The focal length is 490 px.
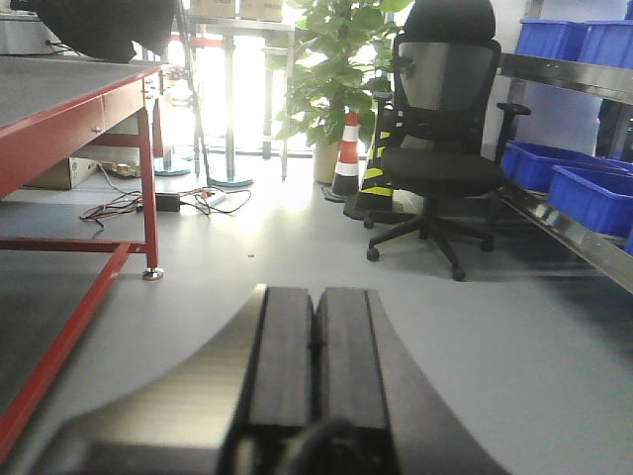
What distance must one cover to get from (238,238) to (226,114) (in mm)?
967

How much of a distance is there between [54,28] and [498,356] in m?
1.97

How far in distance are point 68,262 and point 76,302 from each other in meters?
0.34

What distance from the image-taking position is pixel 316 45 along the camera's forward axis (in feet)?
9.07

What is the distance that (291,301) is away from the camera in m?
0.11

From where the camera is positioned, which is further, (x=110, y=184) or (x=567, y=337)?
(x=110, y=184)

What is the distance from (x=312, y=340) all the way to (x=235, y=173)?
3.16 meters

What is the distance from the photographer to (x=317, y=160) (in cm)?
312.9

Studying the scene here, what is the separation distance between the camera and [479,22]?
7.194 feet

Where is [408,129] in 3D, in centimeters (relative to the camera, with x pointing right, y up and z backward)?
(49.1, 41.0, -234.5)

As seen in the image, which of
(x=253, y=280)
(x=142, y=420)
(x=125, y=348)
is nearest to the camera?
(x=142, y=420)

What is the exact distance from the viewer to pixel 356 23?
8.746 feet

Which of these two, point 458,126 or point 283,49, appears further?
point 283,49

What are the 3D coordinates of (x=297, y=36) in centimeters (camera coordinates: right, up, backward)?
(-5.4, 105.5, -290.1)

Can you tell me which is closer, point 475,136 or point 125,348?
point 125,348

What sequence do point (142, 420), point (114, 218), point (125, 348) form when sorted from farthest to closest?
point (114, 218), point (125, 348), point (142, 420)

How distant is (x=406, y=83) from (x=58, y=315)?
1.77 meters

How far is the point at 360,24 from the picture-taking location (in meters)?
2.66

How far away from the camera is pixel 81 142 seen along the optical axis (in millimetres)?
1099

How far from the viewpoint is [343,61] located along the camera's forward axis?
9.241 feet

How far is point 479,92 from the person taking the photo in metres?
2.27

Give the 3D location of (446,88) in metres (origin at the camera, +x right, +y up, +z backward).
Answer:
(0.661, 0.596, -2.322)

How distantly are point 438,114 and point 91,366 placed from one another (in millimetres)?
1775
